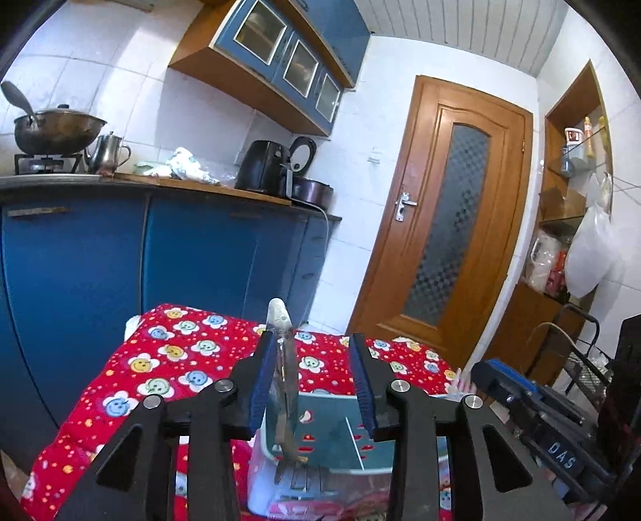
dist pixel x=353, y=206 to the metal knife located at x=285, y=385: 4.9 feet
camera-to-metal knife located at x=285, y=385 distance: 0.5 feet
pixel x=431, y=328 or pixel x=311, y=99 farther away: Pixel x=431, y=328
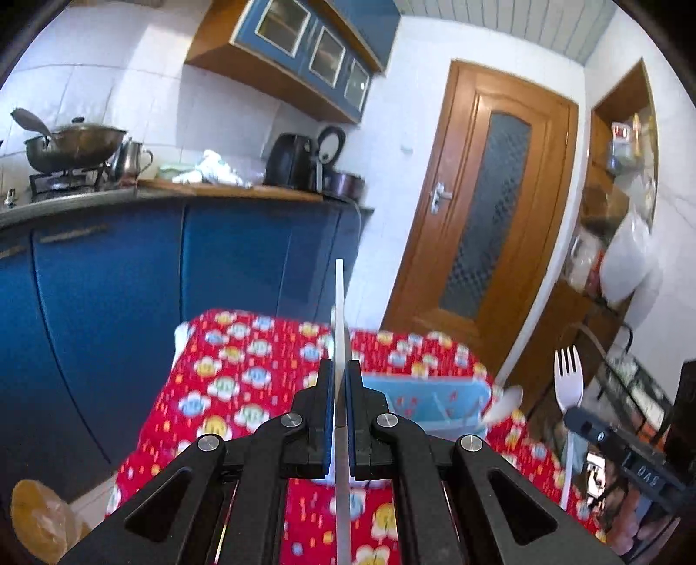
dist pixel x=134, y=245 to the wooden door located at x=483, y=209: 5.1 feet
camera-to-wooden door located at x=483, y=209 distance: 4.3 feet
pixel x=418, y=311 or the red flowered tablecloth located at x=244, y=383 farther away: Pixel x=418, y=311
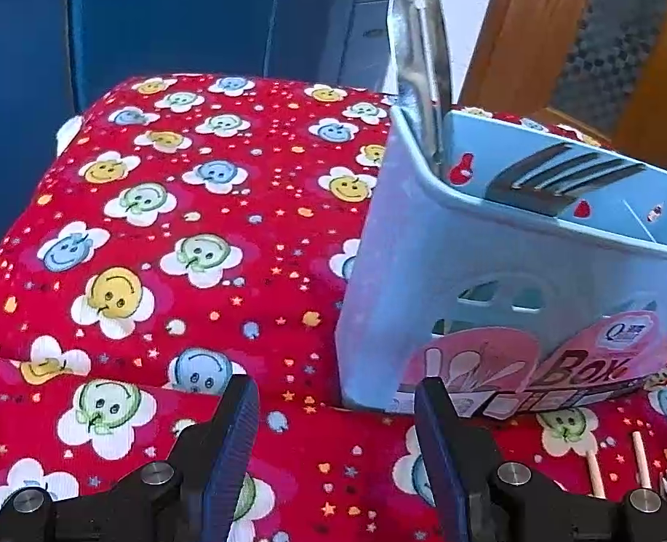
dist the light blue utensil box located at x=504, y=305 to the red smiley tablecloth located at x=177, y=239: 0.6 feet
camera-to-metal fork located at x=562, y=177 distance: 0.6 feet
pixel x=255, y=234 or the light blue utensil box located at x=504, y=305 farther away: Pixel x=255, y=234
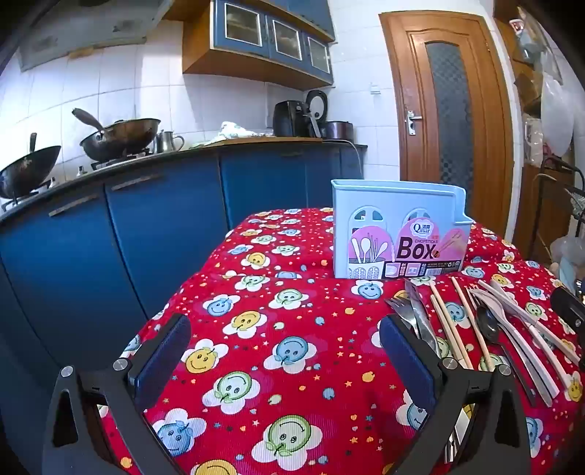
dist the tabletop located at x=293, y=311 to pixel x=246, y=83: 5.0 feet
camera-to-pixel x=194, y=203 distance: 2.1 feet
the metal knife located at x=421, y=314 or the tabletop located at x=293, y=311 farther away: The tabletop
